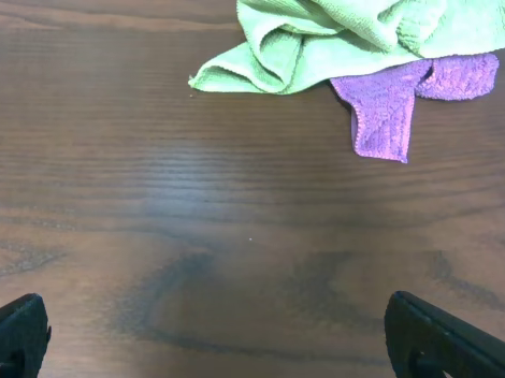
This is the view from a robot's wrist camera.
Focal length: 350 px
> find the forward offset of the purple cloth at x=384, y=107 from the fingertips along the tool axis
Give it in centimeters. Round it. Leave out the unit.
16
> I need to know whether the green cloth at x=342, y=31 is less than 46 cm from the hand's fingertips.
yes
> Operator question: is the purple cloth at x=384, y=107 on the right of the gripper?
yes
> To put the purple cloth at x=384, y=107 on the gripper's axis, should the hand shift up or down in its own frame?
up
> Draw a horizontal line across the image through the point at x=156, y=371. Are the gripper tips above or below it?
above
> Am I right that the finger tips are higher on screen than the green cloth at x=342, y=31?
no
